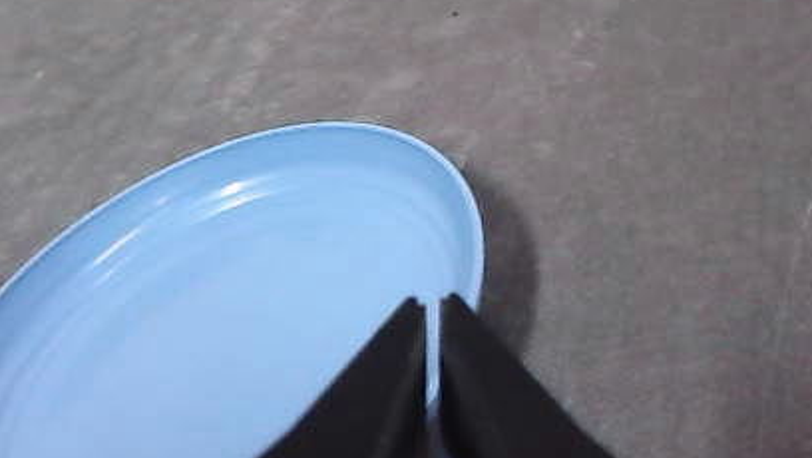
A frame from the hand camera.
**Question:** If this photo were printed and then turned round through a half circle, which side would the blue plate near (194, 351) be on, right or left? Return JSON.
**Answer:** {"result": "right"}

**Question:** Which way, right or left, should you tell someone standing behind the camera and facing the same way to turn so the blue plate near (194, 351) is straight ahead? Return JSON.
**Answer:** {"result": "left"}

